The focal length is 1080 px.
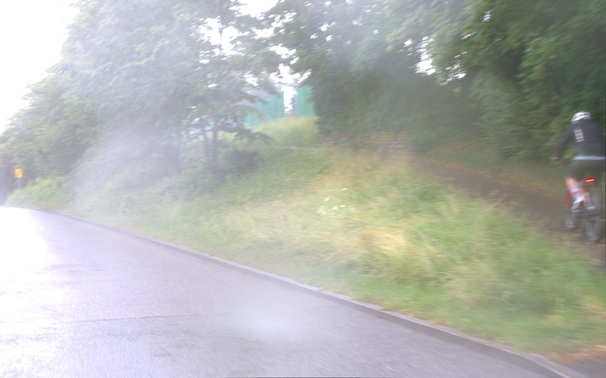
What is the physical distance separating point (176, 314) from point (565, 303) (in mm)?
3937

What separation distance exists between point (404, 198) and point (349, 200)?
147 cm

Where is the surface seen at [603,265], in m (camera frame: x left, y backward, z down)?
(-3.03, -10.85, 0.80)

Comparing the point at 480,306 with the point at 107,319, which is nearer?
the point at 480,306

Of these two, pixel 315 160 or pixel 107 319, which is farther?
pixel 315 160

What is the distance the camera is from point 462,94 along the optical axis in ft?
105

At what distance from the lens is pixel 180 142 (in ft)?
121

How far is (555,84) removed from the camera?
2077cm

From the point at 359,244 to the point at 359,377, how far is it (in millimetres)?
6429

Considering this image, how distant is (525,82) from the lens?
22964mm

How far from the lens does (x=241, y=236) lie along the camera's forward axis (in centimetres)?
1907

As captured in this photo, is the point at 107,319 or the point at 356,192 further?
the point at 356,192

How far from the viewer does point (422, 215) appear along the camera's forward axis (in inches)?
536

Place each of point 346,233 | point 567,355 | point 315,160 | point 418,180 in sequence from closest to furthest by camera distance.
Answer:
point 567,355 → point 346,233 → point 418,180 → point 315,160

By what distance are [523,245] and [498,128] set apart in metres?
17.9

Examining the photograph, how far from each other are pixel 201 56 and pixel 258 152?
10.8ft

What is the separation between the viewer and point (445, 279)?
11369 millimetres

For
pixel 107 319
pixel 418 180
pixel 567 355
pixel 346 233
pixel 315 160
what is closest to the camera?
pixel 567 355

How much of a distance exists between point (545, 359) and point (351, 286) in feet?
15.2

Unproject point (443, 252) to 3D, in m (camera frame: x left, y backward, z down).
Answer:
(-1.52, -11.50, 0.71)

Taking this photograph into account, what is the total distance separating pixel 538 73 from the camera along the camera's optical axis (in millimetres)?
21222

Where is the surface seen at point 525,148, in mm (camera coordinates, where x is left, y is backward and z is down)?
(-4851, -23430, -799)

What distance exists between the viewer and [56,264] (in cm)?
1688
